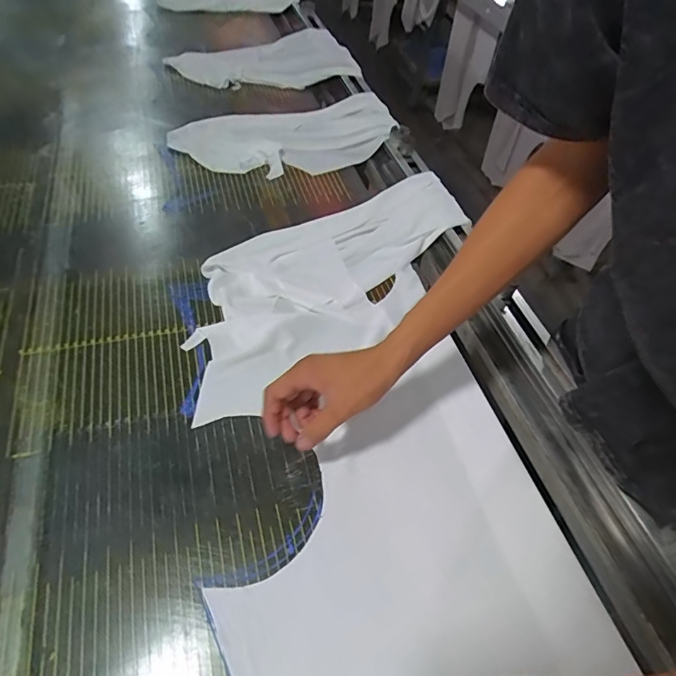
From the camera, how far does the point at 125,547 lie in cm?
45.1

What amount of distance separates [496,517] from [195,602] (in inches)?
12.07

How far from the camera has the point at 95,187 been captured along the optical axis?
84.8 centimetres

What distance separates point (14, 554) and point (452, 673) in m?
0.412

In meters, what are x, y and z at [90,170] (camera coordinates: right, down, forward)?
(-0.453, -0.307, 0.874)

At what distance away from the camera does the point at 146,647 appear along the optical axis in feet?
1.320

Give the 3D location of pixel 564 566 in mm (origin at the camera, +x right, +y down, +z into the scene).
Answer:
(220, 222, 463)

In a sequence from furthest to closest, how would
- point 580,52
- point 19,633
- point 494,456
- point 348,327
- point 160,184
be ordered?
point 160,184 > point 348,327 > point 494,456 > point 19,633 > point 580,52

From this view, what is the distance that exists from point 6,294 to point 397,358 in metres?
0.552

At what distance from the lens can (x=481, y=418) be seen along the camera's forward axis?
55.6cm

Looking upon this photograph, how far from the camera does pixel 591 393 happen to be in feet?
1.551

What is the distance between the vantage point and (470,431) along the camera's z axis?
54.9 cm

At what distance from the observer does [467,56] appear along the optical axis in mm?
2290

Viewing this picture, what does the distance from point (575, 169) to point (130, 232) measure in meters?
0.640

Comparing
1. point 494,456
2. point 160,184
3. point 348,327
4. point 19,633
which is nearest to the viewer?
point 19,633

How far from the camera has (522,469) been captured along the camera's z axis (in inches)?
20.64

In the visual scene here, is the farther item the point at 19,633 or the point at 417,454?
the point at 417,454

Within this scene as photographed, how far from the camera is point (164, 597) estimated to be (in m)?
0.427

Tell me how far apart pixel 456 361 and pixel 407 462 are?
0.174 m

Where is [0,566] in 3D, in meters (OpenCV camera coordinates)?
(-0.310, 0.209, 0.438)

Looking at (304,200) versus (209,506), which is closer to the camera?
(209,506)

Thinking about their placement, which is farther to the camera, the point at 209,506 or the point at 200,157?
the point at 200,157

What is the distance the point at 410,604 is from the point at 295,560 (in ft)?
0.376
